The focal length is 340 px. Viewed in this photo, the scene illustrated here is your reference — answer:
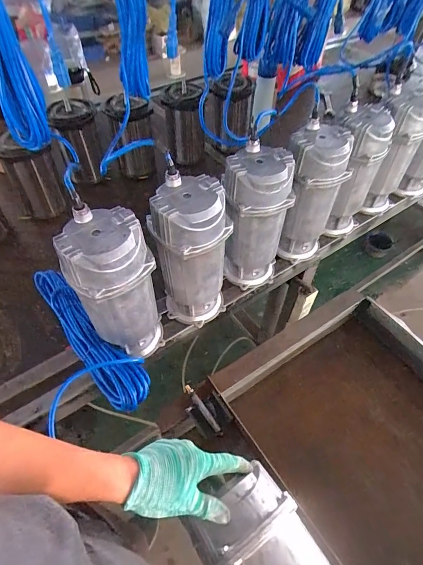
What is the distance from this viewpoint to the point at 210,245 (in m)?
0.573

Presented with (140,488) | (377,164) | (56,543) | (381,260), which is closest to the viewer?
(56,543)

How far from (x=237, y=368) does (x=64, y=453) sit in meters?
0.378

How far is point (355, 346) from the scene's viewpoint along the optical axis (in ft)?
2.701

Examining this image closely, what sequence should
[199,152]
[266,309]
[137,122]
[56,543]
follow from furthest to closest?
[266,309] > [199,152] > [137,122] > [56,543]

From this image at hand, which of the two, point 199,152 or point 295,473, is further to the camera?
point 199,152

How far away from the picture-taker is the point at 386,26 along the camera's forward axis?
3.750ft

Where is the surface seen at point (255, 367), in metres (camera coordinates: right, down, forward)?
(0.089, 0.171, 0.694)

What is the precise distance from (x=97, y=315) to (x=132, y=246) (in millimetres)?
138

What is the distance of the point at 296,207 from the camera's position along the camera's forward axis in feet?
2.466

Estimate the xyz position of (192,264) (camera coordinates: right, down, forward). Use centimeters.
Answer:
(-3.2, -3.1, 58.5)

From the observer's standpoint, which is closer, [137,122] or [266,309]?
[137,122]

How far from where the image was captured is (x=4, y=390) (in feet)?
2.144

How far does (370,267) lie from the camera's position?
2.091 meters

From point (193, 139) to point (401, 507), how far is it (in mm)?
1117

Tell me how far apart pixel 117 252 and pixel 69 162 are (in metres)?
0.656

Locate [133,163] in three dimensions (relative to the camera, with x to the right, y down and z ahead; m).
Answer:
(-0.238, -0.365, 1.048)

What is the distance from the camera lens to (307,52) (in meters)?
0.969

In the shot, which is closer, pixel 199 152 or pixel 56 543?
pixel 56 543

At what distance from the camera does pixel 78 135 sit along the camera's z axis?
1046 mm

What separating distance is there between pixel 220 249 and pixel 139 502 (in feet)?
1.282

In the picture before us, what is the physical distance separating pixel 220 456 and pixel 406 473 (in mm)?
540

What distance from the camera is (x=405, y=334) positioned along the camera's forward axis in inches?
30.72
